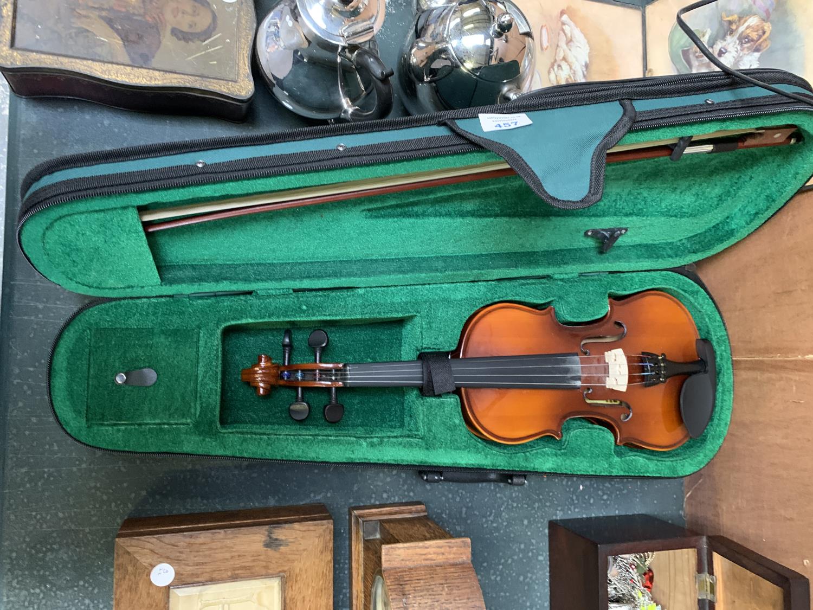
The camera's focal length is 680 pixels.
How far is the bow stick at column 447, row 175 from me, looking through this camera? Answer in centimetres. 60.9 centimetres.
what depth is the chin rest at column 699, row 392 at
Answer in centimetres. 70.4 centimetres.
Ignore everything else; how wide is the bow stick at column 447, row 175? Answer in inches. 0.3 inches.
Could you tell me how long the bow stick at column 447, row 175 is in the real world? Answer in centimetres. 58.1 centimetres.
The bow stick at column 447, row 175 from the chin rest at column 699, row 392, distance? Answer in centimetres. 34.9 centimetres.
